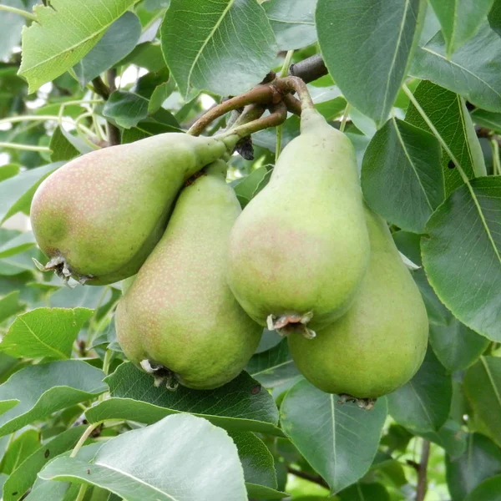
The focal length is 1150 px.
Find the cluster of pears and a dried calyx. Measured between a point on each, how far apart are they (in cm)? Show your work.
Cluster of pears: at (238, 259), depth ≈ 40.7 cm
Dried calyx: at (62, 270), depth ≈ 44.4 cm
Difference across the image ≈ 6.9 cm
Depth difference = 44.4 − 40.7 = 3.7 cm
Distance = √(difference across the image² + depth difference²) = √(6.9² + 3.7²) = 7.8 cm
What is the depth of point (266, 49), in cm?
46.4
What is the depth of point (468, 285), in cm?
45.6
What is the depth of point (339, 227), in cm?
40.5
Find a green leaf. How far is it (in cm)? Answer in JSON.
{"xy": [202, 403], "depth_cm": 47.3}
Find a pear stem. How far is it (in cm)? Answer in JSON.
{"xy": [236, 103], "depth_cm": 48.0}
